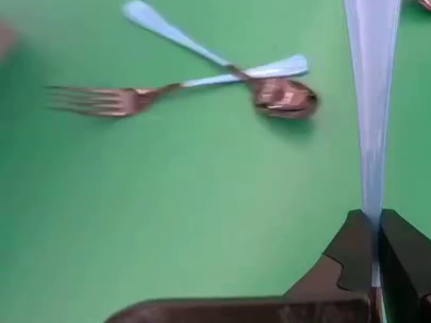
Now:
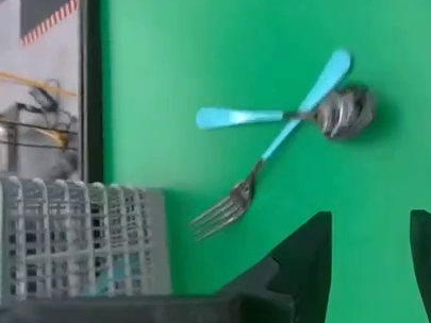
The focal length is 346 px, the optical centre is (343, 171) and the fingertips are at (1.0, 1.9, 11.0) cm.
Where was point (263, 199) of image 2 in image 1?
[153, 116]
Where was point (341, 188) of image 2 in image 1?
[244, 150]
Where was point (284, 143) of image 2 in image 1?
[210, 86]
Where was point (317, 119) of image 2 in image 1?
[252, 86]
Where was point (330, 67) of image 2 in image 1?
[289, 61]
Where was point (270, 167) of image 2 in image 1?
[181, 95]
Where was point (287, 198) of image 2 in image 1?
[180, 129]
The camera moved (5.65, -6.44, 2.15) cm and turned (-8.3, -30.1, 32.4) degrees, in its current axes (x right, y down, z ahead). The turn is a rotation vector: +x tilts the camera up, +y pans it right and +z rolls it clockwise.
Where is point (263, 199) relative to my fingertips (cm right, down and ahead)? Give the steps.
In image 1: (153, 116)
Lens distortion: small
Corrected for the turn = (153, 116) rotated by (8.3, 30.1, -32.4) degrees = (329, 127)
Disparity in y = 127 - 199 = -72 px
Pixels from centre = 127 - 171 = -44 px
Depth = (focal length · move down - pixels from centre · move ahead) / disparity = (346 · (-6.44) - (-44) · 2.15) / (-72) = (-2228.24 - (-94.6)) / (-72) = -2133.64 / (-72) = 29.6 cm
Right of the camera = (x - centre x) · depth / focal length = (263 - 343) · 29.6 / 346 = -6.8 cm
Down from the camera = (y - centre y) · depth / focal length = (199 - 171) · 29.6 / 346 = 2.4 cm
Offset = (right, down, depth) - fingertips = (-6.8, 2.4, 29.6) - (1.0, 1.9, 11.0) = (-7.8, 0.5, 18.6) cm
Between the fingers? no
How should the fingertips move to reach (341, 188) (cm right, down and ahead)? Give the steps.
In image 1: (244, 150)
Lens distortion: small
Corrected for the turn = (244, 150) rotated by (8.3, 30.1, -32.4) degrees = (410, 107)
Disparity in y = 107 - 188 = -81 px
Pixels from centre = 107 - 171 = -64 px
Depth = (focal length · move down - pixels from centre · move ahead) / disparity = (346 · (-6.44) - (-64) · 2.15) / (-81) = (-2228.24 - (-137.6)) / (-81) = -2090.64 / (-81) = 25.8 cm
Right of the camera = (x - centre x) · depth / focal length = (341 - 343) · 25.8 / 346 = -0.1 cm
Down from the camera = (y - centre y) · depth / focal length = (188 - 171) · 25.8 / 346 = 1.3 cm
Offset = (right, down, depth) - fingertips = (-0.1, 1.3, 25.8) - (1.0, 1.9, 11.0) = (-1.1, -0.6, 14.8) cm
Between the fingers? no
